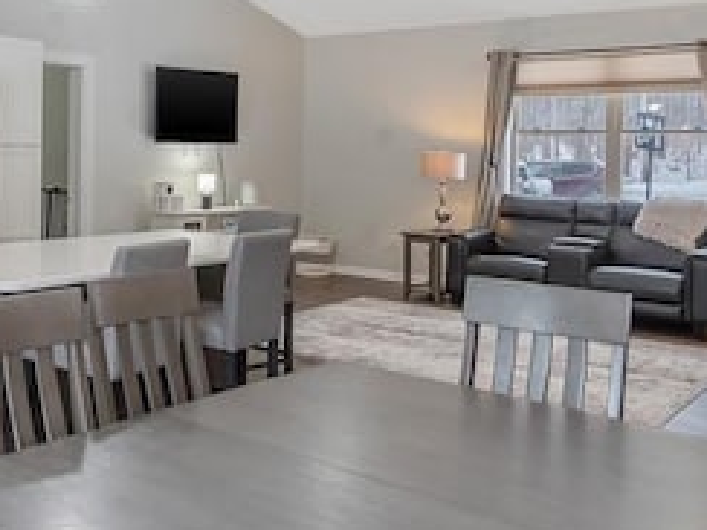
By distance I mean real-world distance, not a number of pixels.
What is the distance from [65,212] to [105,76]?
1.18m

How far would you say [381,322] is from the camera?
6911 millimetres

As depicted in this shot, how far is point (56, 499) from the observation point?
1401 millimetres

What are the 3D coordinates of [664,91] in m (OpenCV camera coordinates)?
(2.43, -1.46, 7.91)

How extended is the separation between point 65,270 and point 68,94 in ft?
13.3

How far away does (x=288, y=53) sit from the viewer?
908cm

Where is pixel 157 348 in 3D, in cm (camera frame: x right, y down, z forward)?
(-49, 21, 219)

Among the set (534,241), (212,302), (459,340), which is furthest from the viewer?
(534,241)

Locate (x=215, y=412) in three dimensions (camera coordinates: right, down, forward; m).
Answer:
(-0.31, 0.31, 1.94)

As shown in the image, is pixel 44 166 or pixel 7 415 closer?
pixel 7 415

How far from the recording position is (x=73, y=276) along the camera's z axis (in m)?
3.15

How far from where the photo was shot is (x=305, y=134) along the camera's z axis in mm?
9428

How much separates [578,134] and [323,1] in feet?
8.34

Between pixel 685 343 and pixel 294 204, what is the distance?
3.91 m

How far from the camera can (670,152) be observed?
8038 millimetres

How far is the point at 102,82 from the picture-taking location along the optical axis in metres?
6.89

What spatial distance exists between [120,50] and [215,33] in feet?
4.14

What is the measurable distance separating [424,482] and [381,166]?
7487mm

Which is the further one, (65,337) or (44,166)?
(44,166)

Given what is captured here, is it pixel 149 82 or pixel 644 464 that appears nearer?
pixel 644 464

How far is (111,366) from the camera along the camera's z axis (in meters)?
2.28

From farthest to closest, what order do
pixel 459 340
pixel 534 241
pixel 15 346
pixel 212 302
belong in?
pixel 534 241 → pixel 459 340 → pixel 212 302 → pixel 15 346

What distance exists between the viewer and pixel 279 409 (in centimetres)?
201
